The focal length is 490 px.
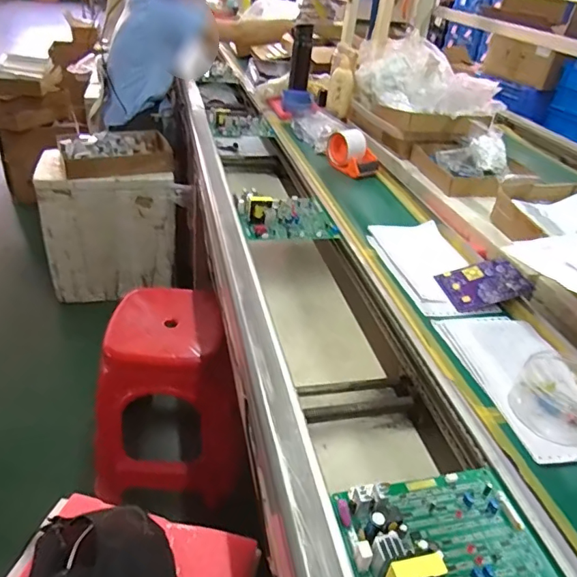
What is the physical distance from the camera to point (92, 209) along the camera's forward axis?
1651 millimetres

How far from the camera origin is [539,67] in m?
2.284

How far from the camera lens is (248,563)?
0.670 metres

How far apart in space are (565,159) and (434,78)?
1.762 ft

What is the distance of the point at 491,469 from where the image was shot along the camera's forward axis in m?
0.523

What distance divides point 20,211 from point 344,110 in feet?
6.393

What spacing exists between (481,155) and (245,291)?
25.97 inches

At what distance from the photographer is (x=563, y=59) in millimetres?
2227

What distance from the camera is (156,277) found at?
6.079 feet

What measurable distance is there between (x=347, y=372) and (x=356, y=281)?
161 millimetres

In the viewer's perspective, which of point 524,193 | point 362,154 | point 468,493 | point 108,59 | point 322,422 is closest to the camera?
point 468,493

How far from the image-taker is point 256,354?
0.620 meters

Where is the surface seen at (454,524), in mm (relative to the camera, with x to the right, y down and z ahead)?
(159, 227, 469)

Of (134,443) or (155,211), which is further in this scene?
(155,211)

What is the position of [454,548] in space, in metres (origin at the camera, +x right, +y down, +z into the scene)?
(0.152, 0.238, 0.448)

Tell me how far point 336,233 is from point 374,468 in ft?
1.480

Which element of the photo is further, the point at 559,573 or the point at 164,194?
the point at 164,194

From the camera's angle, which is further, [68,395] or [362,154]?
[68,395]

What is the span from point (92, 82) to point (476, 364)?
2.587m

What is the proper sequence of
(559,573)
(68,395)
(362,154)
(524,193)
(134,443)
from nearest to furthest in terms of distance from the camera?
(559,573), (524,193), (362,154), (134,443), (68,395)

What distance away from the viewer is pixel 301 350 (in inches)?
32.62

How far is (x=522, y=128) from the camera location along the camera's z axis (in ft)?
5.517

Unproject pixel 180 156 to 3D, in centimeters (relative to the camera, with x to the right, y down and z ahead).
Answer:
(-42.7, -52.1, 193.0)
